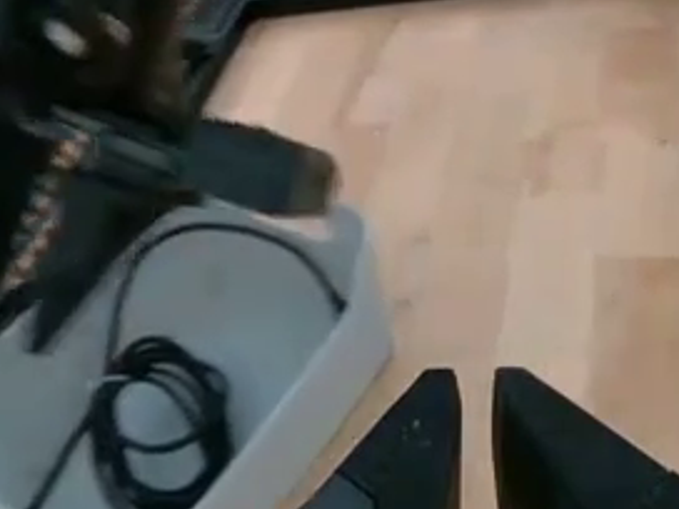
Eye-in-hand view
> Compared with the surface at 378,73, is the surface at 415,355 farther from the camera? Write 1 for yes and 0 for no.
0
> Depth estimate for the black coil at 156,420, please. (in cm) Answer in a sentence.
The black coil at 156,420 is at a depth of 43.0cm.
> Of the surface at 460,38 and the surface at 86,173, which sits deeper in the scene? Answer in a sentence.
From the camera's viewpoint, the farther of the surface at 460,38 and the surface at 86,173 is the surface at 460,38.
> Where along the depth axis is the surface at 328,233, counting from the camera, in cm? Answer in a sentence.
The surface at 328,233 is at a depth of 40.2cm.
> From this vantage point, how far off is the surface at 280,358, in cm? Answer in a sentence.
From where the picture was taken, the surface at 280,358 is about 43.3cm away.
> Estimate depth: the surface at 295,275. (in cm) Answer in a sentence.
The surface at 295,275 appears at a camera distance of 43.3cm.
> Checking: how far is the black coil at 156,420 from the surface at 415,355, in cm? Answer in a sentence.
The black coil at 156,420 and the surface at 415,355 sit about 14.0cm from each other.
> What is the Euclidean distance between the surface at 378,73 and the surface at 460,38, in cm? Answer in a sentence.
The distance from the surface at 378,73 to the surface at 460,38 is 6.8cm.
